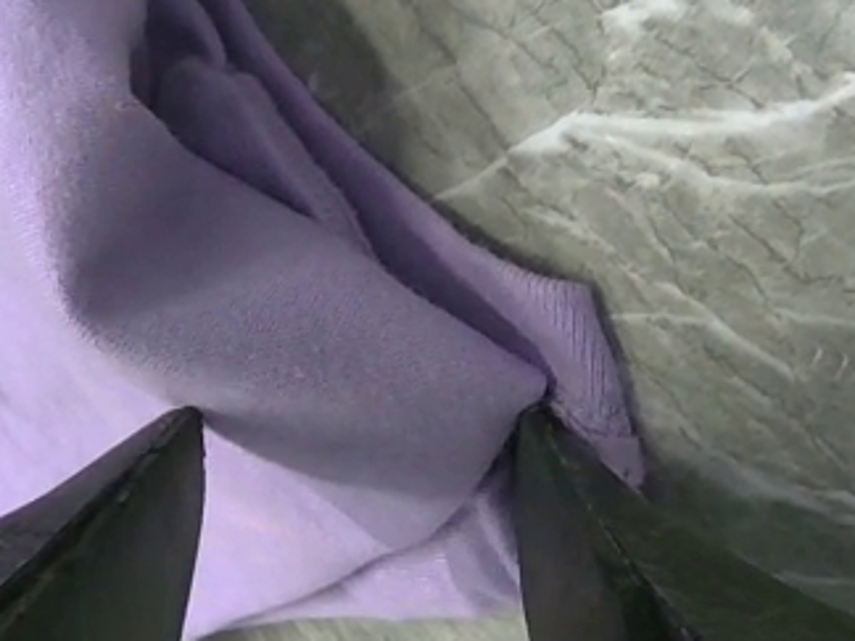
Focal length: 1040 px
<question>Is the gap between the fingertips and the lavender cloth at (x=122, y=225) smaller than 6.1 centimetres?
1) Yes 2) No</question>
<answer>1</answer>
